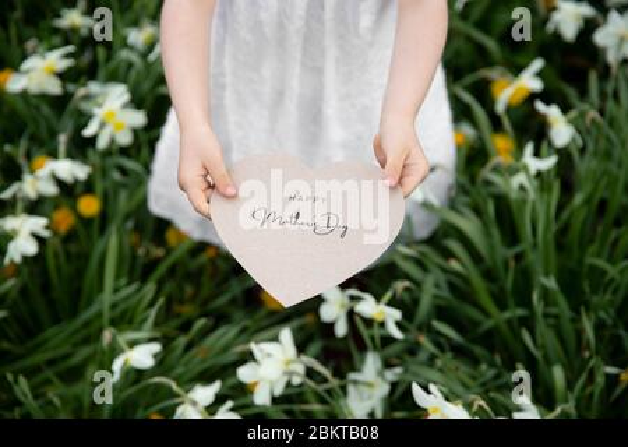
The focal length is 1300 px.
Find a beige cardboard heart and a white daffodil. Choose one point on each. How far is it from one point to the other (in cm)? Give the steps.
Beige cardboard heart: at (306, 222), depth ≈ 114.1 cm
White daffodil: at (272, 368), depth ≈ 140.3 cm
Offset across the image ≈ 16.1 cm
Depth offset = 140.3 - 114.1 = 26.2 cm
Straight-line distance = √(offset across the image² + depth offset²) = √(16.1² + 26.2²) = 30.8 cm
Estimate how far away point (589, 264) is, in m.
1.544
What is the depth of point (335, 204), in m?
1.144
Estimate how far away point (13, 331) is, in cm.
158.0
